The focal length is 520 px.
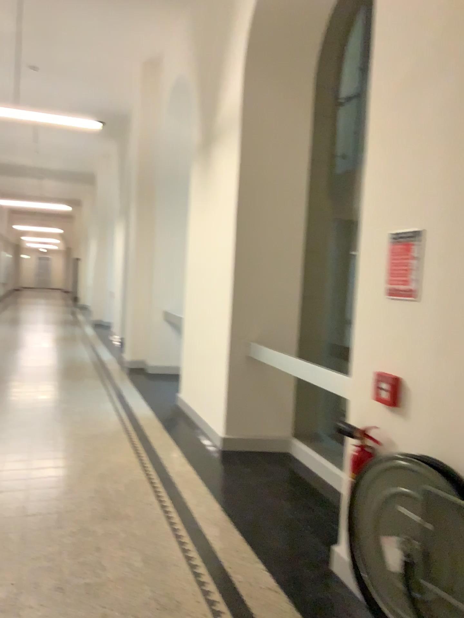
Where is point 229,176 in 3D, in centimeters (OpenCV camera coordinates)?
(-3, -114, 450)

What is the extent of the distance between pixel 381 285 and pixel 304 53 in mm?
2733

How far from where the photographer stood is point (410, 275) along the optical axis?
2250mm

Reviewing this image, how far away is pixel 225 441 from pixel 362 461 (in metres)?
2.37

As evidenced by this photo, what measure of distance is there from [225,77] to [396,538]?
4001mm

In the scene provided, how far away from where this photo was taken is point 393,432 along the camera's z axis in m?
2.33

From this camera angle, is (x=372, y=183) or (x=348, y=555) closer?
(x=348, y=555)

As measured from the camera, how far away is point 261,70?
434 cm

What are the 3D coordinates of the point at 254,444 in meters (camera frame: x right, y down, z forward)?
(0.18, 1.21, 4.55)

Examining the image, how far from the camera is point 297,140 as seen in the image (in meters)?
4.39

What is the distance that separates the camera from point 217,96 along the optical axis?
4.74 m

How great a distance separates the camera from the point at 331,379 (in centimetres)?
320

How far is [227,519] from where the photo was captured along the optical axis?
10.5 feet

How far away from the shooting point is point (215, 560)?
2721mm

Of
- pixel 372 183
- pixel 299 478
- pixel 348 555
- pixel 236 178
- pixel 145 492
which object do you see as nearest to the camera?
pixel 348 555

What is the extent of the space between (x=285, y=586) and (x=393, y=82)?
8.05ft

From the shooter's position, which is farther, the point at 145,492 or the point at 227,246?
the point at 227,246

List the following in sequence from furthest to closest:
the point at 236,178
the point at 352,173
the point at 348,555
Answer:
the point at 352,173 > the point at 236,178 > the point at 348,555

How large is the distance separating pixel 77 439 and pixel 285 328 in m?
2.07

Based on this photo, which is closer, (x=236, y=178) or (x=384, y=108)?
(x=384, y=108)

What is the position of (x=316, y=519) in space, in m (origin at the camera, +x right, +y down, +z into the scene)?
(0.52, 1.33, 3.24)

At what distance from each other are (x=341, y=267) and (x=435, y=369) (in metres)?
2.79

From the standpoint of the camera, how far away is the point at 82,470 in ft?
12.7
